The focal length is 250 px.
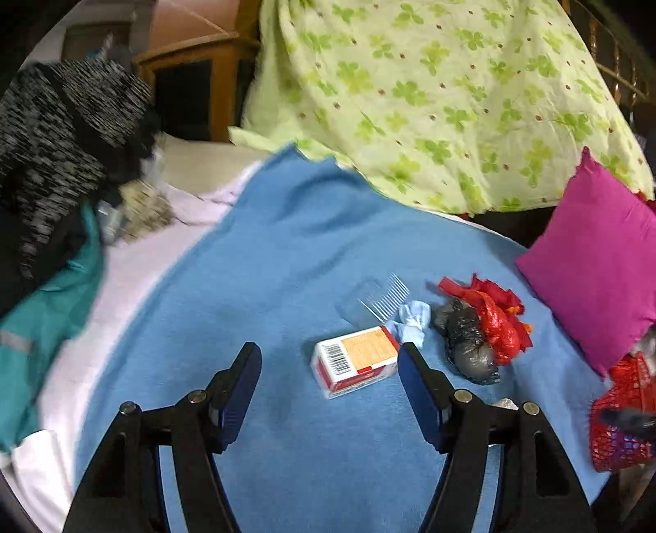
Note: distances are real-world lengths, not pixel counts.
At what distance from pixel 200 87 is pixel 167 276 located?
0.76 meters

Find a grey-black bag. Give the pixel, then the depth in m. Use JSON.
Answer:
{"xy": [468, 344], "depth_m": 0.265}

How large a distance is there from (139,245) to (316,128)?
0.69 meters

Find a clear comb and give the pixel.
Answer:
[381,299]

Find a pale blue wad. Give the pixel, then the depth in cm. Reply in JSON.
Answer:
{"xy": [414, 320], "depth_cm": 31.1}

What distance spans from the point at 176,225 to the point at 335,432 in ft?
1.61

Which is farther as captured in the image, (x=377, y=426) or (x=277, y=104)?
(x=277, y=104)

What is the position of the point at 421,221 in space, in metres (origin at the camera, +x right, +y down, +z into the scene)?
(0.243, -0.155, 0.609)

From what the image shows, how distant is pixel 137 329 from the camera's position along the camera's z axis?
0.26 meters

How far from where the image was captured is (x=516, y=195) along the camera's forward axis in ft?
2.04

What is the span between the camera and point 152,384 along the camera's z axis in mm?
215

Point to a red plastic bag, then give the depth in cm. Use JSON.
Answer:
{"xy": [496, 315], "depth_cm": 27.6}

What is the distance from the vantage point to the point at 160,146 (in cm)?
53.6

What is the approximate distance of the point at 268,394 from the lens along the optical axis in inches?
9.55

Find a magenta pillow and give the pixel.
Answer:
[603, 270]

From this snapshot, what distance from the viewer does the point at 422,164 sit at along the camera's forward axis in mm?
756

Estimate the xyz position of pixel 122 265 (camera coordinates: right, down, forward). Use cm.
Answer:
(-37.7, -2.9, 34.8)

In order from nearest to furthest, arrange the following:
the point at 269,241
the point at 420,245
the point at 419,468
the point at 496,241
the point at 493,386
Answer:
the point at 419,468, the point at 493,386, the point at 269,241, the point at 420,245, the point at 496,241

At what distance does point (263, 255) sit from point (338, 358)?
24.8 cm

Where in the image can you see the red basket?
[605,445]

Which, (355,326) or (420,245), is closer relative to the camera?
(355,326)

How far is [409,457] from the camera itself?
20.4 centimetres

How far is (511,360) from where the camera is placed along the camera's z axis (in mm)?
305
